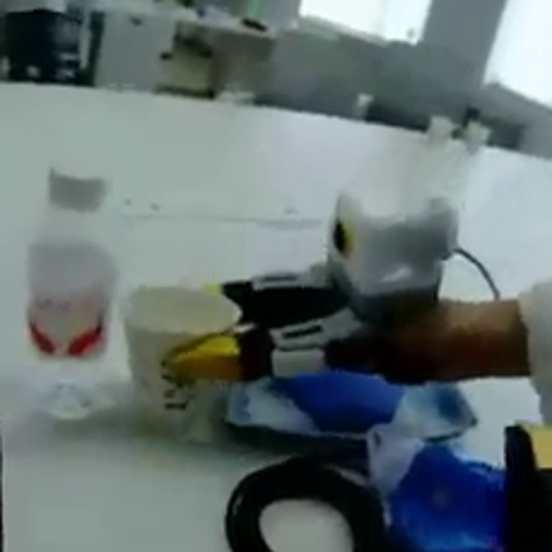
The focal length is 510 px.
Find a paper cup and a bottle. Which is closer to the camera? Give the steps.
Paper cup: at (162, 316), depth ≈ 33.3 cm
Bottle: at (71, 268), depth ≈ 26.9 cm
Comparison: 26.9 < 33.3
Closer: bottle
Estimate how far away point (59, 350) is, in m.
0.286
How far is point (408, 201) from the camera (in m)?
0.314
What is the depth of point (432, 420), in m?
0.379
